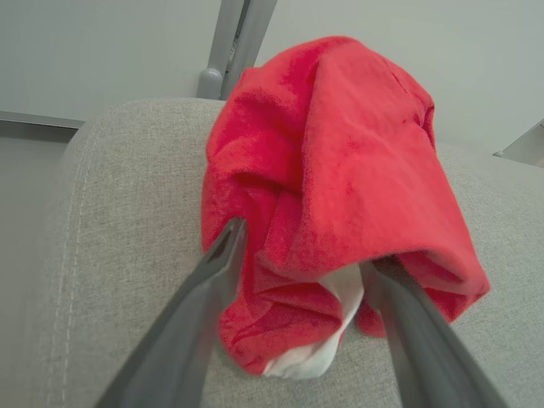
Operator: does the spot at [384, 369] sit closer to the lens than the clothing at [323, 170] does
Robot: No
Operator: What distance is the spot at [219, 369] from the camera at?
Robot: 13.0 cm
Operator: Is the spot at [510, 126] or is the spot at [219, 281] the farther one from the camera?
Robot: The spot at [510, 126]
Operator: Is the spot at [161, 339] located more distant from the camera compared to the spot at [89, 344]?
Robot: No
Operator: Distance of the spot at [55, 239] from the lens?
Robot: 17.2 cm
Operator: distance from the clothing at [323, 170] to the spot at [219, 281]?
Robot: 4.6 cm
